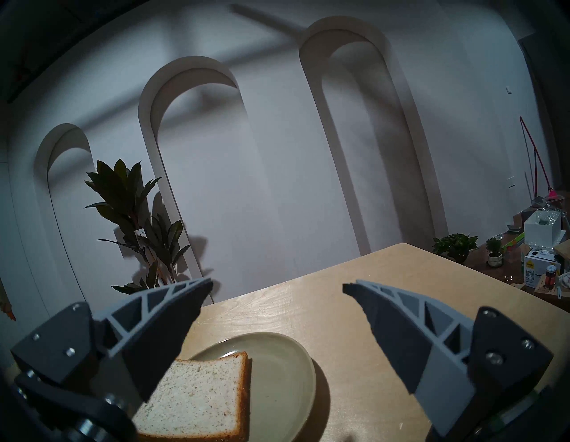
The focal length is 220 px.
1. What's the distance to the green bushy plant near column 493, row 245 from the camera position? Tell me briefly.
The green bushy plant near column 493, row 245 sits about 128.0 centimetres away.
